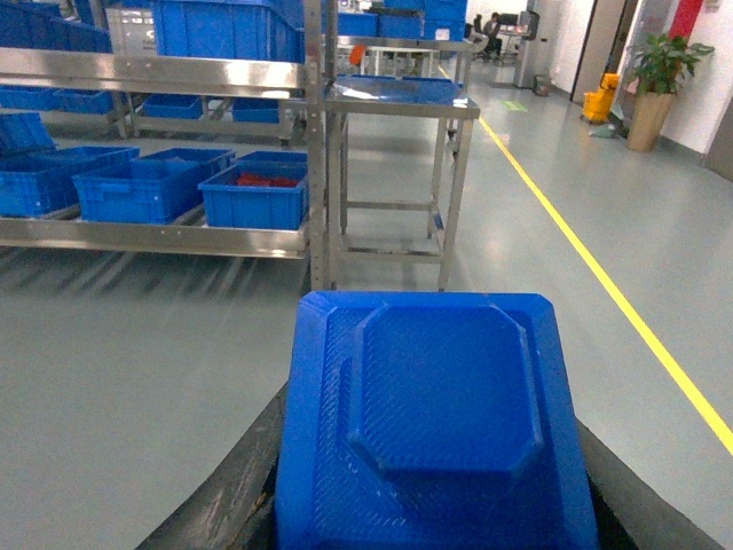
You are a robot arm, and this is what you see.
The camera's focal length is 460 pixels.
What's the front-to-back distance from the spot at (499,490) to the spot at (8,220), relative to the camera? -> 156.0 centimeters
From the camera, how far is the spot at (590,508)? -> 6.4 centimeters
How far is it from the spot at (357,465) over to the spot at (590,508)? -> 3.3 centimeters
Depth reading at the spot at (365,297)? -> 7.6 centimeters
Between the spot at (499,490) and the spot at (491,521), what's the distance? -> 0.5 centimeters
